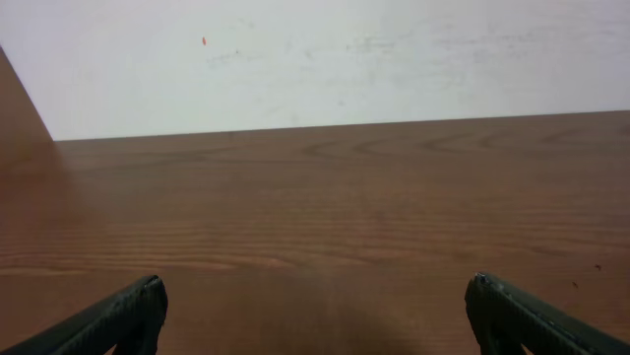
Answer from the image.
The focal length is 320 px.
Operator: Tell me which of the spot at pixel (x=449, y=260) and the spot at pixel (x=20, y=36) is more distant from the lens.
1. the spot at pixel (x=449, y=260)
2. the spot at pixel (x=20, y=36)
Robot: 2
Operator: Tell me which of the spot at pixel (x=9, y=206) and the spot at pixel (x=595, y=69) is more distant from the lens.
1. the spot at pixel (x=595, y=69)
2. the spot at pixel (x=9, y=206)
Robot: 1
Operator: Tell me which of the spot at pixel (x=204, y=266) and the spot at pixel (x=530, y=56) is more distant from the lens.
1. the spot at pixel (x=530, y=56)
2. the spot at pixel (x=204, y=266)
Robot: 1
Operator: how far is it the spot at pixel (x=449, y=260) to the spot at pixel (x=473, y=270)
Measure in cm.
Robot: 2.3 centimeters
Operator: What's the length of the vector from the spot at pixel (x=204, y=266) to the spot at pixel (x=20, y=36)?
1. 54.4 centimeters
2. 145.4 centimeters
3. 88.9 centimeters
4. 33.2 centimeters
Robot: 1
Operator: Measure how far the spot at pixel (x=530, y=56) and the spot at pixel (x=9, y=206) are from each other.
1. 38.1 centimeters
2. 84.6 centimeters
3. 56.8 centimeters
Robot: 2
